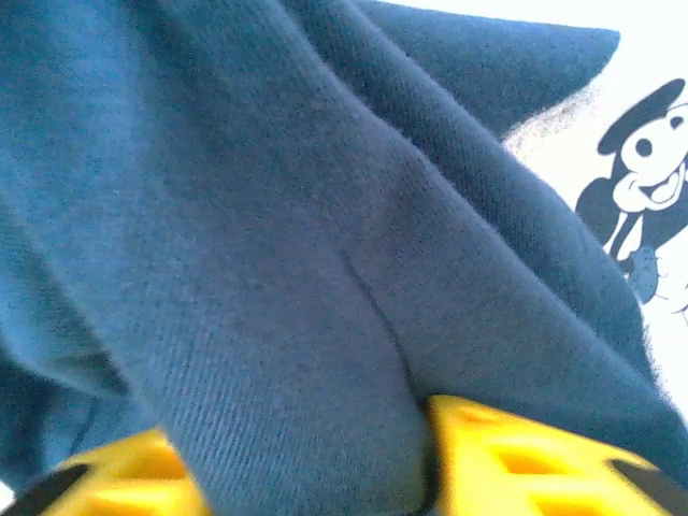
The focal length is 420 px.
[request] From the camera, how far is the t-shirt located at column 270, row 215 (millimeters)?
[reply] approximately 72 millimeters
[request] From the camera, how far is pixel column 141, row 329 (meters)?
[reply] approximately 0.060 meters
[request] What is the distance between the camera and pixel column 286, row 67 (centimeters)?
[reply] approximately 7.4 centimeters
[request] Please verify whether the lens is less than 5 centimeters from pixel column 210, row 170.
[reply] no
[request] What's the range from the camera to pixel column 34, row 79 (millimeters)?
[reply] approximately 64 millimeters
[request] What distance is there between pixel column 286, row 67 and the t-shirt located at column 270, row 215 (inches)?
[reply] approximately 1.0 inches
